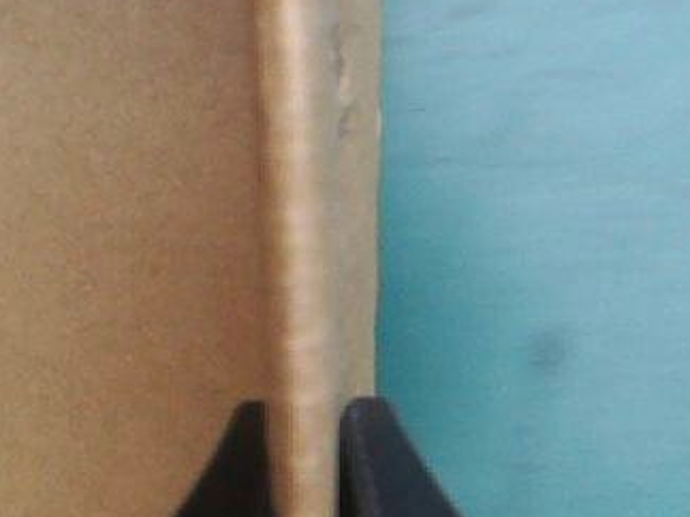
Operator: What's the camera depth reading for the surface at (648, 295)? Reply in plain English.
Robot: I'd estimate 232 mm.
Operator: Depth estimate for the surface at (654, 406), please. Reply in plain English.
Robot: Close to 235 mm.
Operator: Guess how far the surface at (552, 513) is from the lens. Reply in plain English.
Robot: That's 238 mm.
Operator: The surface at (620, 372) — depth? Reply in plain English.
Robot: About 234 mm.
